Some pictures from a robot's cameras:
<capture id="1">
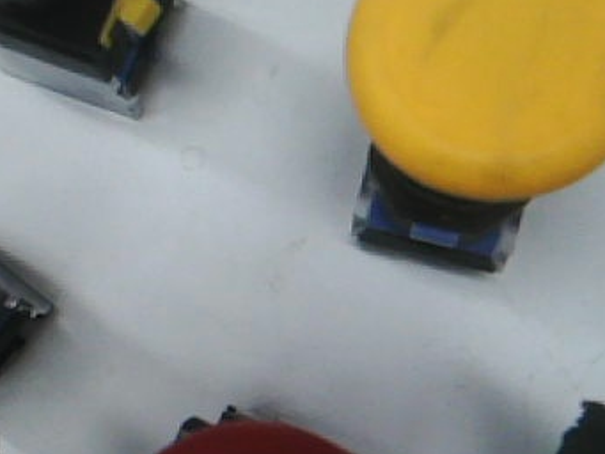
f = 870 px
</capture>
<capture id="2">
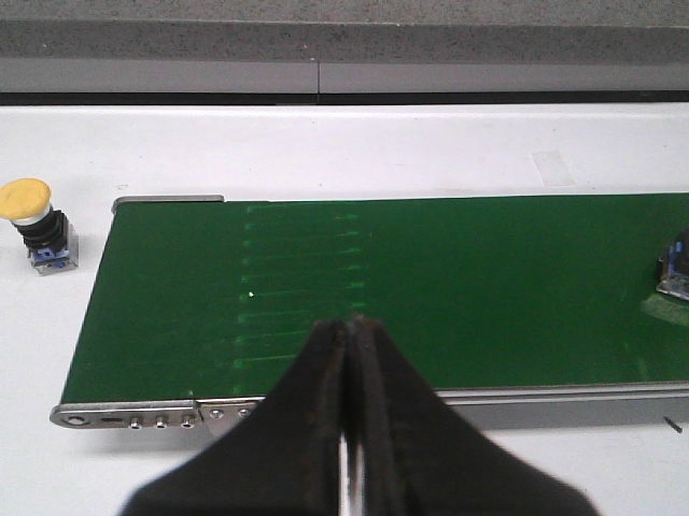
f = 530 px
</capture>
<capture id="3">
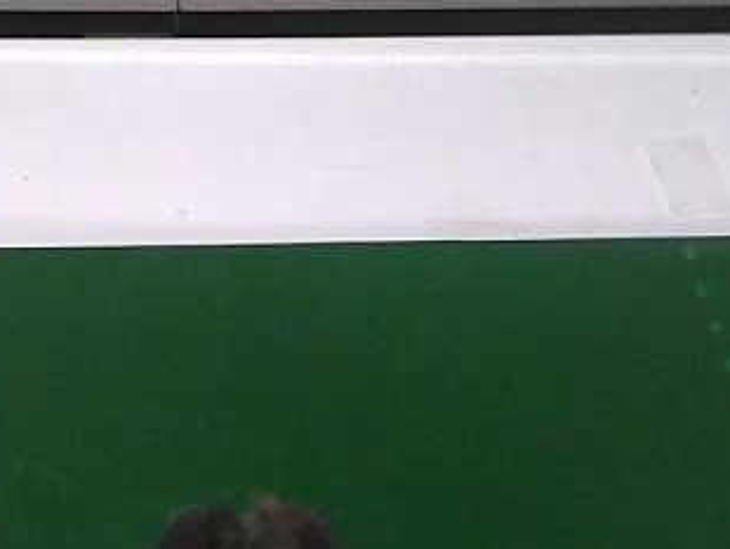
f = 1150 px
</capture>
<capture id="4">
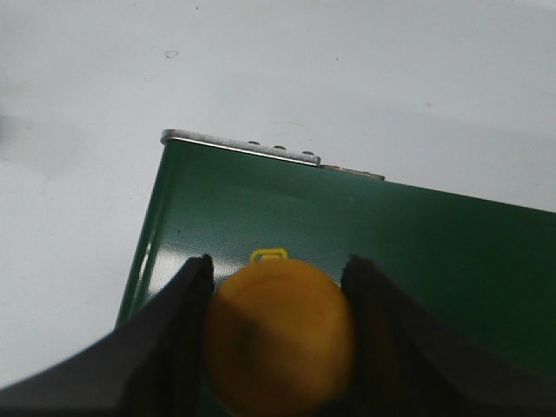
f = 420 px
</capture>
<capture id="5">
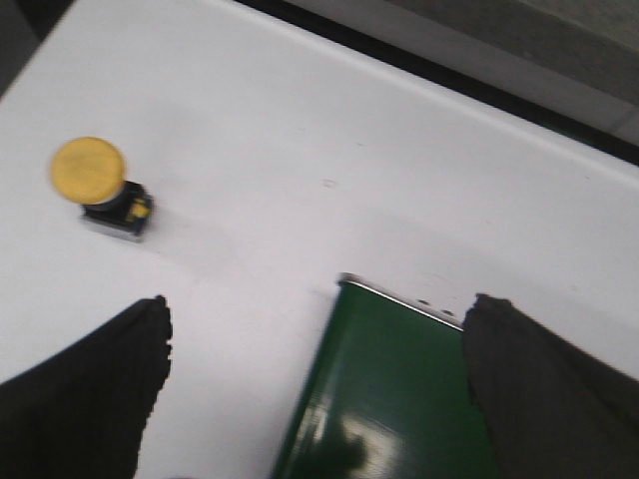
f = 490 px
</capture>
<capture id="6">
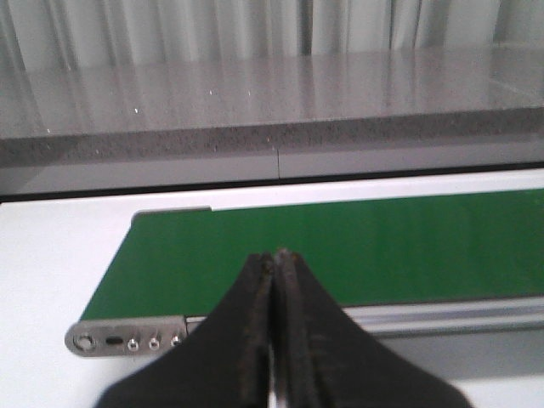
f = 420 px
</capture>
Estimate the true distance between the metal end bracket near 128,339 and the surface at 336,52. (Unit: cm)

96.3

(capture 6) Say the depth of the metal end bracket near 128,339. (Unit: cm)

27.9

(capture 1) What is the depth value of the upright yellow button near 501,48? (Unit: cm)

10.9

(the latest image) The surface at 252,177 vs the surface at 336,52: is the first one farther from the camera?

No

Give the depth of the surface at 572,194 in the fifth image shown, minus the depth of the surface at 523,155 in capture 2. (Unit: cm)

-16.4

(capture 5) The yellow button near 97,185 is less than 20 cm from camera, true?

No

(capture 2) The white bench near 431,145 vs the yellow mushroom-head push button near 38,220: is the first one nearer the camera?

No

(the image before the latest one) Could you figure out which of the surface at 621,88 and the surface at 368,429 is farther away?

surface at 621,88

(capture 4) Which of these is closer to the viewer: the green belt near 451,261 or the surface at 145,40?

green belt near 451,261

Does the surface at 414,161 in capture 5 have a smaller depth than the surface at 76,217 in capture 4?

No

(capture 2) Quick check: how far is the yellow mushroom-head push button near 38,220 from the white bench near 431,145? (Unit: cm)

35.1

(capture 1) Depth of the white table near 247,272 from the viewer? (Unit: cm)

18.1

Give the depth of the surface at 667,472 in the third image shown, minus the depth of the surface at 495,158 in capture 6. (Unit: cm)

-27.0

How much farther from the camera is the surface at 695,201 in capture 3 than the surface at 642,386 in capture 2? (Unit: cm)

22.0

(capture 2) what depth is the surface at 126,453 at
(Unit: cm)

34.4

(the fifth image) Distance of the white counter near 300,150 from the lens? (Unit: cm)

35.3

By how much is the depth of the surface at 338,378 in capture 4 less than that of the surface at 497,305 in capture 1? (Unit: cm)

6.8

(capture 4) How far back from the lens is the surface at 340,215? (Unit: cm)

20.4

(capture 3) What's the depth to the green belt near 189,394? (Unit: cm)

34.8

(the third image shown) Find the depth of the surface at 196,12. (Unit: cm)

56.6

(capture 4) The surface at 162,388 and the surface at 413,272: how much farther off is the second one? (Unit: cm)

11.8

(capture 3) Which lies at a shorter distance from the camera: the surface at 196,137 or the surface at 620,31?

surface at 196,137

